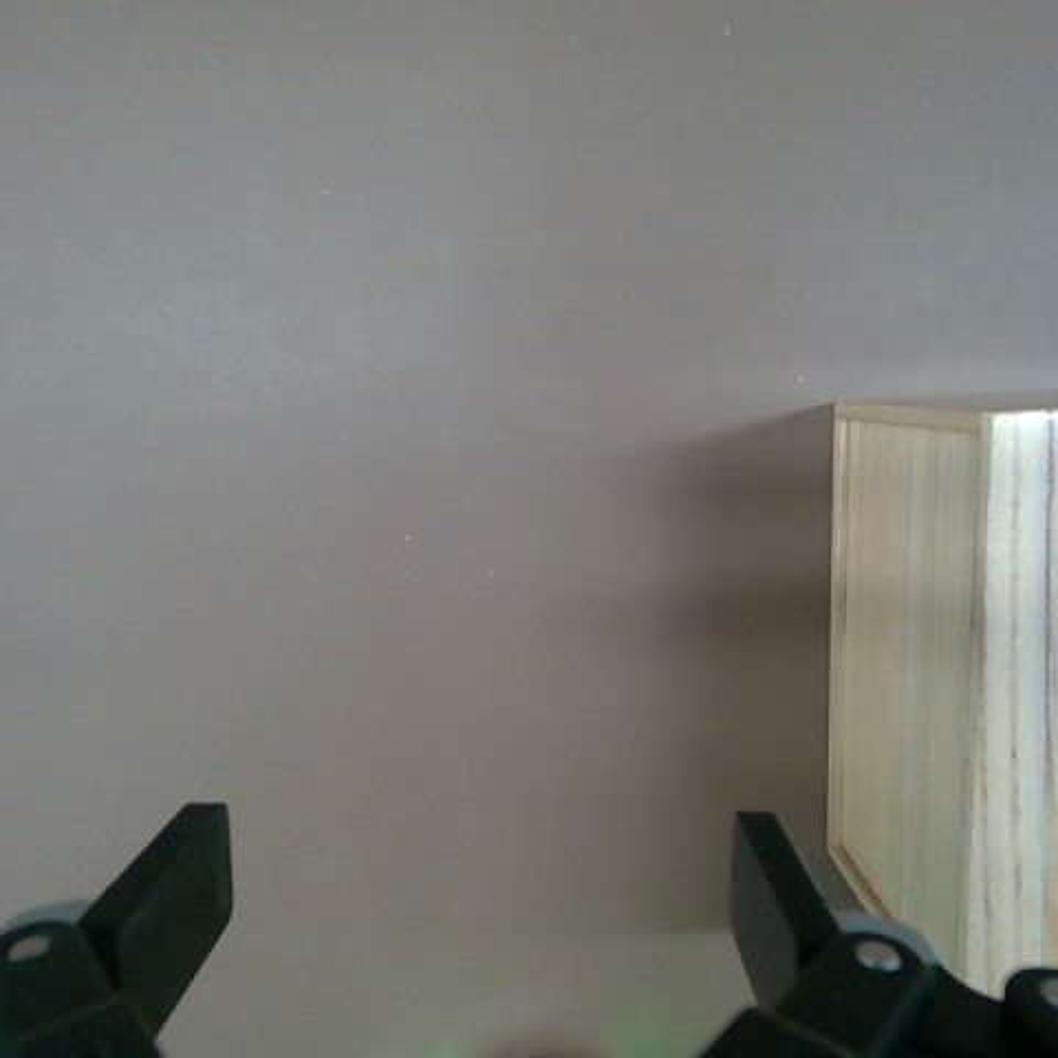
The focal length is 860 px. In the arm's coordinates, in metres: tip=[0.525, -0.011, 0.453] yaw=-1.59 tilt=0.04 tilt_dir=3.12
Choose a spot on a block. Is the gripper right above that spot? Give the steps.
Block: pixel (1030, 695)
Going straight down, the gripper lands at: (522, 540)
Gap right in the image ≈ 0.254 m
Gap up in the image ≈ -0.055 m
Image right, in the arm's axes = (cos(yaw), sin(yaw)) = (cos(-1.59), sin(-1.59)) = (-0.019, -1.000)
Image up, in the arm's axes = (-sin(yaw), cos(yaw)) = (1.000, -0.019)
Move = gap right × image right + gap up × image up = 0.254 × (-0.019, -1.000) + (-0.055) × (1.000, -0.019) = (-0.060, -0.253) m
Target = tip + move = (0.525, -0.011) + (-0.060, -0.253) = (0.465, -0.264) m
Distance to move = √((-0.060)² + (-0.253)²) = 0.260 m
Lined up (within 0.02 m)? 0.260 ≥ 0.02, so no
